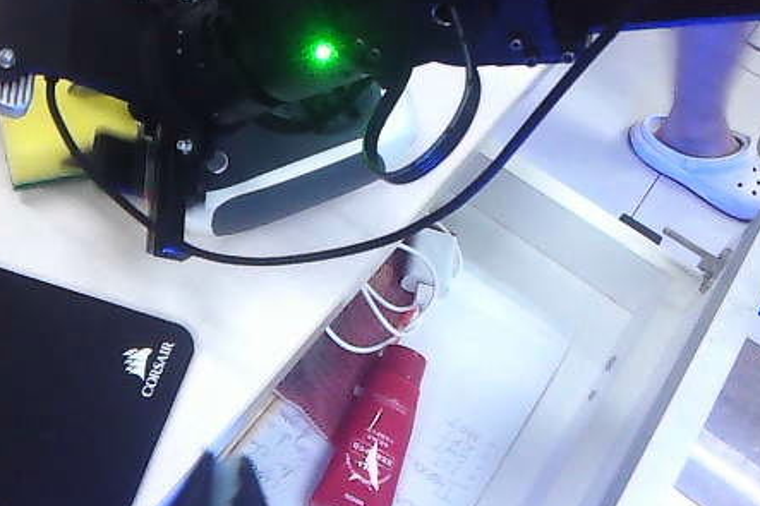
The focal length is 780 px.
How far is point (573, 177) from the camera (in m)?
1.472
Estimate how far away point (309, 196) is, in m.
0.423
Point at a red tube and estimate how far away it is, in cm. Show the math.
Pixel: (352, 496)
Opposite edges: (342, 425), (405, 450)
Size in the image = √((405 − 342)² + (450 − 425)²) = 68 px
Physical size ≈ 4.5 cm
Depth = focal length × physical size ÷ size in the image = 780 × 4.5 ÷ 68 = 51.6 cm
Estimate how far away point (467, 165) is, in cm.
50.4
